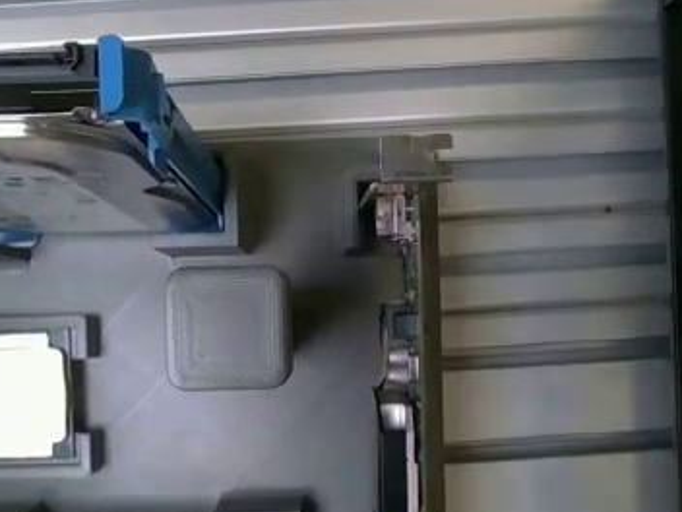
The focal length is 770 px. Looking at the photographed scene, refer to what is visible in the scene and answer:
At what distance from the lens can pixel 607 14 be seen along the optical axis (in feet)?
1.081

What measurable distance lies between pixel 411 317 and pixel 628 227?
13.0 cm

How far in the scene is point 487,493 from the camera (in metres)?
0.315

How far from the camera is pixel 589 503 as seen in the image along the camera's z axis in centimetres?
31.5

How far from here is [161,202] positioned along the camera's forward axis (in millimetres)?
251

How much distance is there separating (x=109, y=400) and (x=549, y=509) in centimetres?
18.9

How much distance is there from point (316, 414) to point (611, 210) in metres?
0.150

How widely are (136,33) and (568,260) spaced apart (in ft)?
0.672

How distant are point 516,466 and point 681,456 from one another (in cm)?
6.6

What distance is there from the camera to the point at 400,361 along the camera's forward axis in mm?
247

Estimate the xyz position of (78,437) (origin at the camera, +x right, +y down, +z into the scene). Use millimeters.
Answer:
(-105, 73, 301)

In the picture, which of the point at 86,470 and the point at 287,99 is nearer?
the point at 86,470

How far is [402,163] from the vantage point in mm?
200

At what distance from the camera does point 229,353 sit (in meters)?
0.178

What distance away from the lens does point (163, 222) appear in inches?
11.13

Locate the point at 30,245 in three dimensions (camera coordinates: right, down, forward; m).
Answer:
(-0.126, -0.004, 0.312)

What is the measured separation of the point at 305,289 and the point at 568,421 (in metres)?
0.124

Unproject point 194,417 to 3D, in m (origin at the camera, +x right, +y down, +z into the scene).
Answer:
(-0.060, 0.067, 0.311)

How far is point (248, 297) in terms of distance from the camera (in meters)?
0.179

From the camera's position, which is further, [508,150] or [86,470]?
[508,150]
